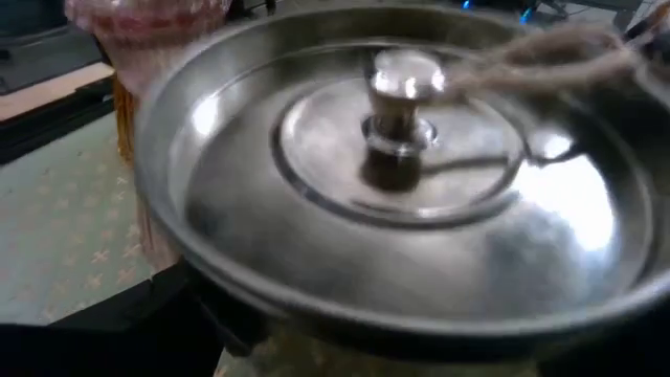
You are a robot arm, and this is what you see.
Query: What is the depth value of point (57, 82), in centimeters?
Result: 52.4 centimeters
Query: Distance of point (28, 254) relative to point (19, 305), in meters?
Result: 0.054 meters
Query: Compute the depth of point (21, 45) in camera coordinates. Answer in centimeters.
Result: 258.4 centimeters
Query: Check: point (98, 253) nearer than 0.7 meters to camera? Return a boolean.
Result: true
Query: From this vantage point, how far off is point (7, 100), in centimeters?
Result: 48.4 centimeters
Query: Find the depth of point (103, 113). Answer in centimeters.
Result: 45.1 centimeters
